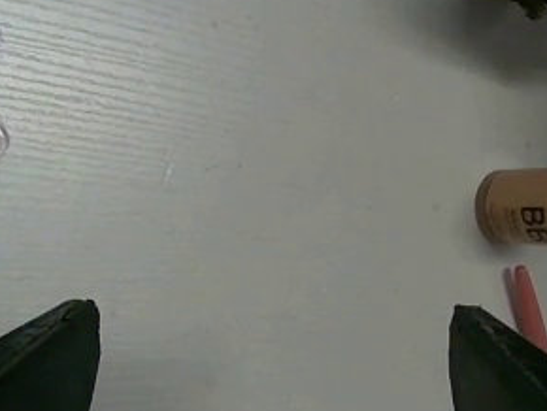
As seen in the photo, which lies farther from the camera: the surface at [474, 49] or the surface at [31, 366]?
the surface at [474, 49]

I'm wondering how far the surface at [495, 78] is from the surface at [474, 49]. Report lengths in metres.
0.02 m

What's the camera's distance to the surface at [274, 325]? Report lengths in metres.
0.30 m

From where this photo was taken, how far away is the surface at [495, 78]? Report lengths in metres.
0.36 m

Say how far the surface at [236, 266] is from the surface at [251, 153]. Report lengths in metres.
0.04 m

